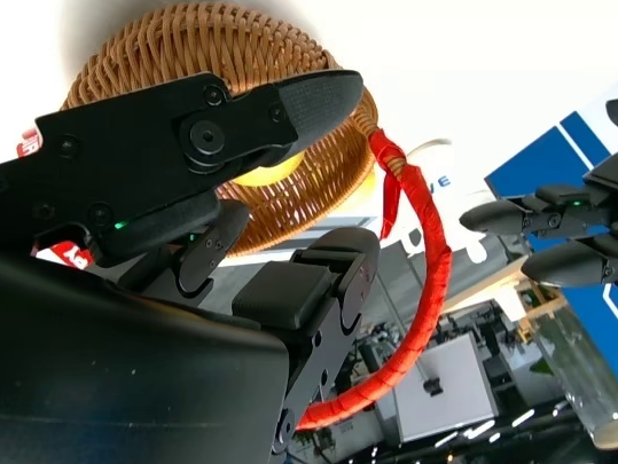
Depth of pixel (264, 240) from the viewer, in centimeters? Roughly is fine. 35cm
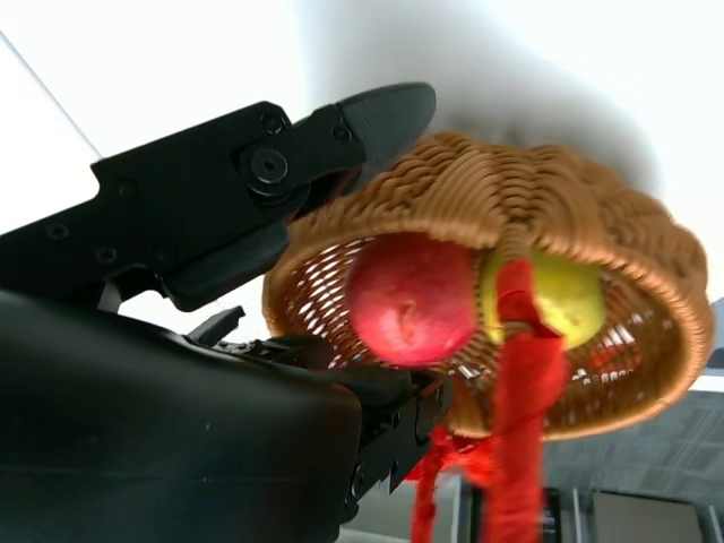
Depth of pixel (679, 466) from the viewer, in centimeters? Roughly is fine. 198cm
